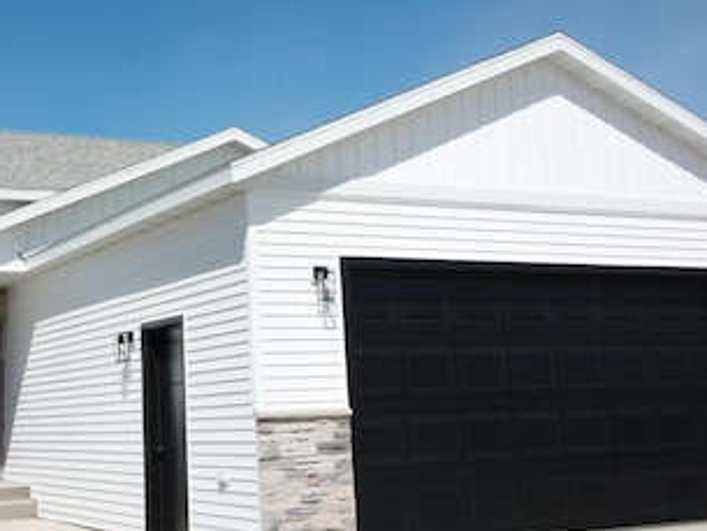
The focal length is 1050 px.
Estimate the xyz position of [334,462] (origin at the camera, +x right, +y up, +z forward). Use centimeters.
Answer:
(-19, -176, 974)

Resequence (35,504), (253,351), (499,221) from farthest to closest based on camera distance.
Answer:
(35,504), (499,221), (253,351)

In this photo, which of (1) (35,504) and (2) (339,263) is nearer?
(2) (339,263)

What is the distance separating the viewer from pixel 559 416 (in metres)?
11.4

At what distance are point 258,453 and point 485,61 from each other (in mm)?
4706

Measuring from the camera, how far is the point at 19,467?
15182 mm

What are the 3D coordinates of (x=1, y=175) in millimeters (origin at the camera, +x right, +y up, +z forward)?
(-5748, 1457, 16659)

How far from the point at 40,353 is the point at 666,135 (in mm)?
8633

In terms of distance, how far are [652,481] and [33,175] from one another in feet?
34.7

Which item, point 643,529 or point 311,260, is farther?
point 643,529

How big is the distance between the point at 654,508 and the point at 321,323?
459 cm

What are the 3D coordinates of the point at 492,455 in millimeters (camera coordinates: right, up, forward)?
(1346, -1865, 10925)

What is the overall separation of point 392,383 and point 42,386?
615cm

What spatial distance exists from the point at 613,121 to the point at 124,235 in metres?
5.70

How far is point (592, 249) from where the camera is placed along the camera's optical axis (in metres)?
11.9

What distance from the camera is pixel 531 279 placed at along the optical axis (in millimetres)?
11516

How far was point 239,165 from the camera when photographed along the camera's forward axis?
928 centimetres

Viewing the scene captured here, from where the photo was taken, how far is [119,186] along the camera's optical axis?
15.5 meters

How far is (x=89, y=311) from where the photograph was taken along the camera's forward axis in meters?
12.9

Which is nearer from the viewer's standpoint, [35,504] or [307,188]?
[307,188]

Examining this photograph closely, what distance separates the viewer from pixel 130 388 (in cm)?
1170

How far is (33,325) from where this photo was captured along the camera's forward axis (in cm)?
1482

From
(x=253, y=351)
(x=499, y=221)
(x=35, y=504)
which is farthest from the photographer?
(x=35, y=504)
